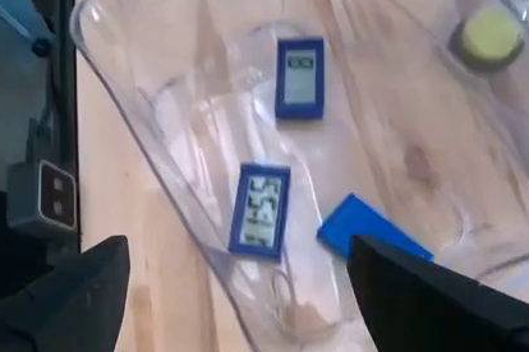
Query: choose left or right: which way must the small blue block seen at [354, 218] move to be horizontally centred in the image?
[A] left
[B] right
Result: A
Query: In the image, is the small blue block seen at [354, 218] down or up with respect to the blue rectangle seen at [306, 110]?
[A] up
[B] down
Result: B
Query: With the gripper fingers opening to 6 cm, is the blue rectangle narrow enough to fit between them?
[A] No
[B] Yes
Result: B
